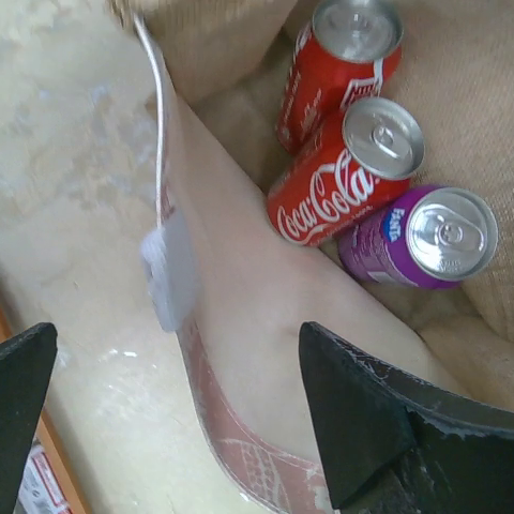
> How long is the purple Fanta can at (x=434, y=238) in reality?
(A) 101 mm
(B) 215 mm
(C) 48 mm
A
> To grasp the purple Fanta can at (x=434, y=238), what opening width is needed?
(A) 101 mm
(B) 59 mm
B
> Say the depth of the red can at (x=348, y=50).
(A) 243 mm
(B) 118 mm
A
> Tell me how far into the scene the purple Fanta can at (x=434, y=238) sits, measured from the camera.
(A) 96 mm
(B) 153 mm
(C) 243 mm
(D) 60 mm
C
